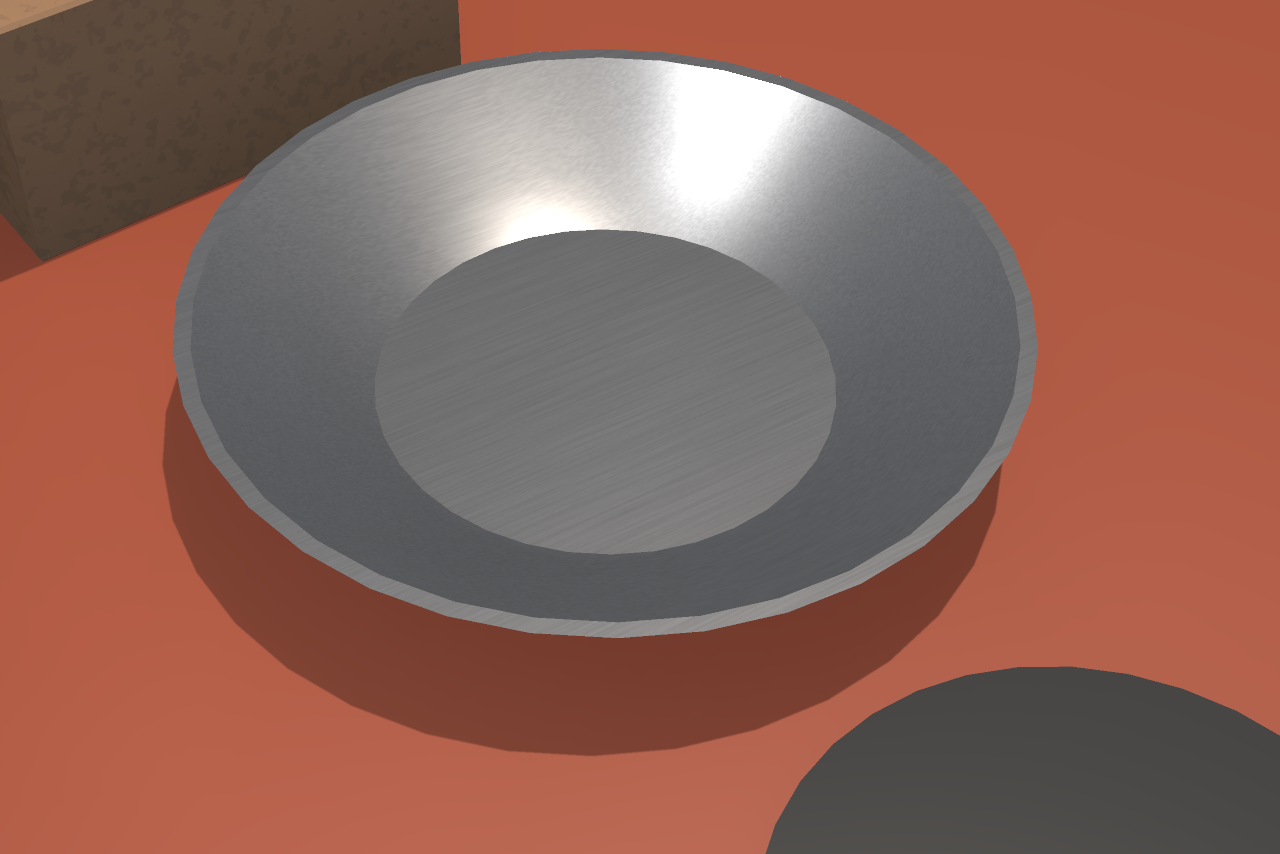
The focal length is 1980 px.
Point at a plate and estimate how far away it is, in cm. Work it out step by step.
Position in the image: (605, 343)
Edges: (175, 319), (1034, 367)
Size in the image = sqrt((1034 - 175)**2 + (367 - 319)**2) = 860 px
True size ~ 14.8 cm
Depth = focal length * true size / size in the image = 1980 * 14.8 / 860 = 34.1 cm
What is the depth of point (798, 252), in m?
0.38
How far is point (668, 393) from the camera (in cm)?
36.0
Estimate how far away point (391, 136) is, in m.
0.39
